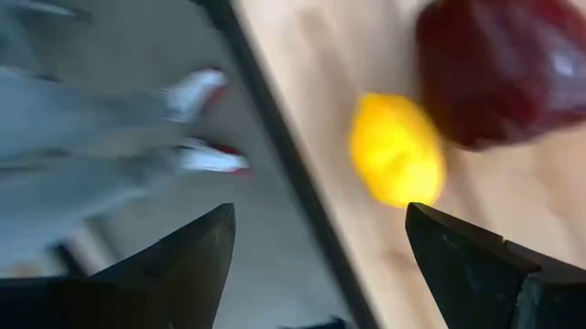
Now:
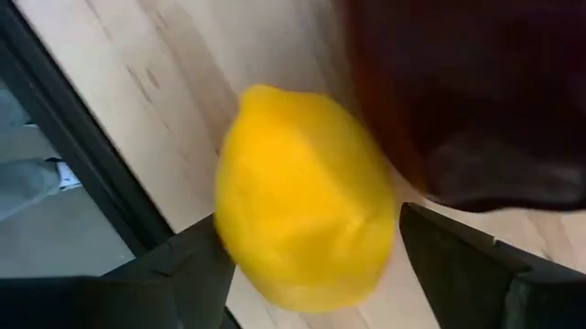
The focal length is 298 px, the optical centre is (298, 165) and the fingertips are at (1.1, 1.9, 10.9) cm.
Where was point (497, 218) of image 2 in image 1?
[499, 159]
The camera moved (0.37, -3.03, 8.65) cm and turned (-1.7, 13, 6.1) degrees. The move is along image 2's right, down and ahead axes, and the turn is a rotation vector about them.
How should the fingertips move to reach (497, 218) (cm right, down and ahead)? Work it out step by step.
Match in image 1: (499, 159)
Lens distortion: small
Corrected for the turn = (499, 159) rotated by (1.7, -13, -6.1) degrees = (411, 136)
Disparity in x = 411 - 497 = -86 px
Pixels from centre = 411 - 298 = 113 px
Depth = (focal length * move right - pixels from centre * move ahead) / disparity = (298 * 0.37 - 113 * 8.65) / (-86) = (110.26 - 977.45) / (-86) = -867.19 / (-86) = 10.1 cm
Right of the camera = (x - centre x) * depth / focal length = (497 - 298) * 10.1 / 298 = 6.7 cm
Down from the camera = (y - centre y) * depth / focal length = (218 - 165) * 10.1 / 298 = 1.8 cm
From the fingertips = (right, down, depth) - fingertips = (6.7, 1.8, 10.1) - (1.1, 1.9, 10.9) = (5.6, -0.1, -0.8) cm
Would closing now pinch that exact spot? no
